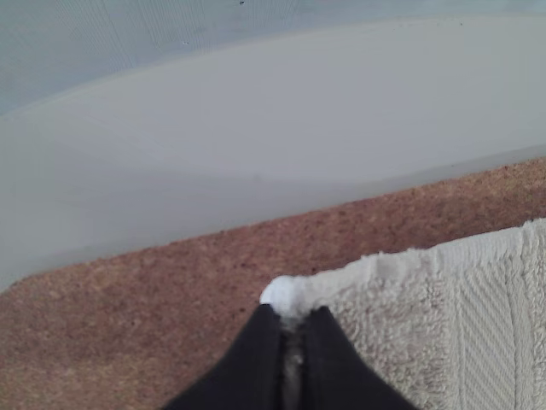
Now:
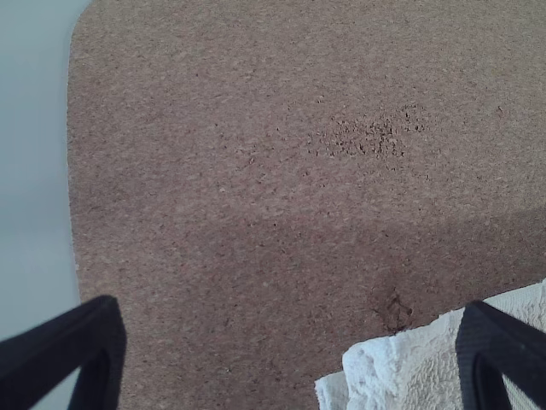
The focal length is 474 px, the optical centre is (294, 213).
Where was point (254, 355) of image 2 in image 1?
out of view
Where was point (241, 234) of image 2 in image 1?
out of view
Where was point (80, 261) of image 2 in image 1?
out of view
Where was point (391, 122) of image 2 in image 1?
out of view
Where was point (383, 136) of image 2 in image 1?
out of view
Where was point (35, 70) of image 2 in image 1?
out of view
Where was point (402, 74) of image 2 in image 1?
out of view
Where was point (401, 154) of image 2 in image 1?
out of view
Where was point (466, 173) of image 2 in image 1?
out of view
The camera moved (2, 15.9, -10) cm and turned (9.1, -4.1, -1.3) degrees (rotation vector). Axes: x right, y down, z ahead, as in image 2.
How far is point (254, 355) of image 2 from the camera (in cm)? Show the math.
In image 1: out of view, so can't triangulate
Depth ~ 16.5 cm
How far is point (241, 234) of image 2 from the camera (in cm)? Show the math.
In image 1: out of view, so can't triangulate
Depth ~ 17.5 cm
